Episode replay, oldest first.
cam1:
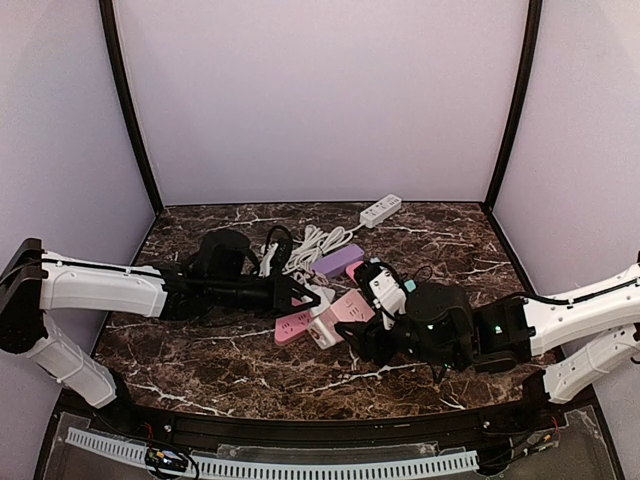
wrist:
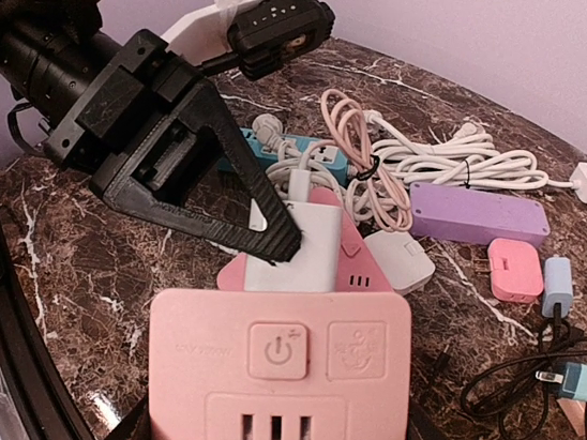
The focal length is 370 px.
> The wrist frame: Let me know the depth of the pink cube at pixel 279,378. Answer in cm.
7
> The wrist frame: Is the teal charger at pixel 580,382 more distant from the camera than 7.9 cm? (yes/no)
yes
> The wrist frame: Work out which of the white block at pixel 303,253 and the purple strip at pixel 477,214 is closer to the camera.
white block
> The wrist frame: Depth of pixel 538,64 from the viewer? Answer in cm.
47
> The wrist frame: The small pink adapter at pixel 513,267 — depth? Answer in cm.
31
